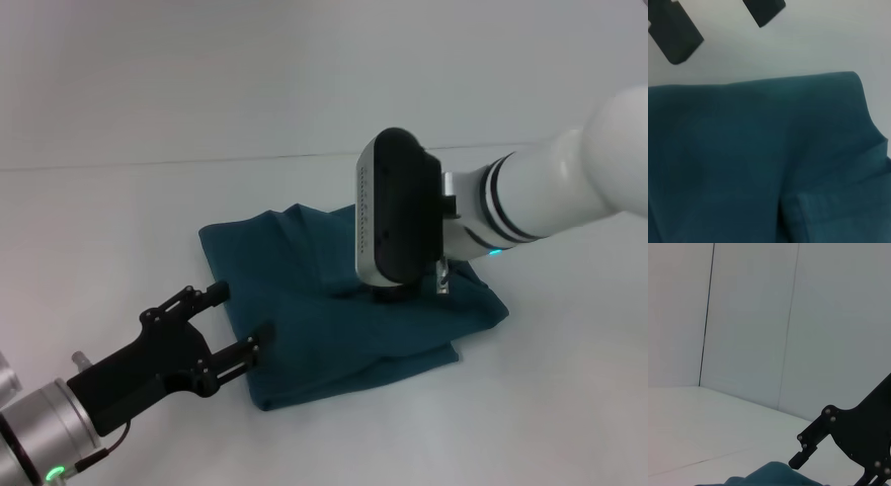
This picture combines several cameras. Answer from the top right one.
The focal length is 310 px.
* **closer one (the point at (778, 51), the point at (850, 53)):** The point at (778, 51)
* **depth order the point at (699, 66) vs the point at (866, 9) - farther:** The point at (866, 9)
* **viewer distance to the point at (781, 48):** 327 millimetres
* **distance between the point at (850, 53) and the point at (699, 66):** 199 millimetres
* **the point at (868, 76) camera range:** 381 millimetres
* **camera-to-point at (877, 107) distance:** 366 millimetres
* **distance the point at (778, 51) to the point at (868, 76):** 129 millimetres
